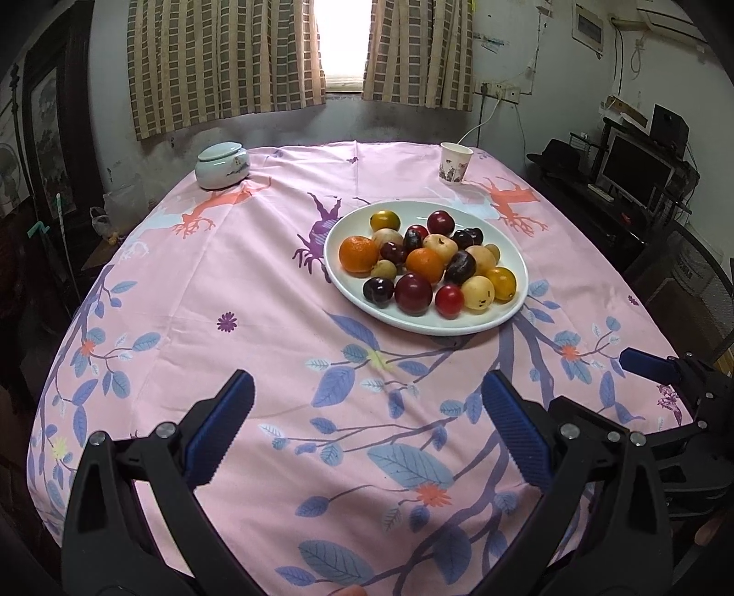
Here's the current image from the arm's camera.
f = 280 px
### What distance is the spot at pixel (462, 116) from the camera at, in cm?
107.5 cm

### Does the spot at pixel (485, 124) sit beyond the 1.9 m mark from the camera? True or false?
false

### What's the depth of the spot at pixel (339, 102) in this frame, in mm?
1015 mm

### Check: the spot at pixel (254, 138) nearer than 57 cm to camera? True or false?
false

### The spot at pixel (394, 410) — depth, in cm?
22.2 cm

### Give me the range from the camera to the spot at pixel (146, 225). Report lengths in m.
0.426 m

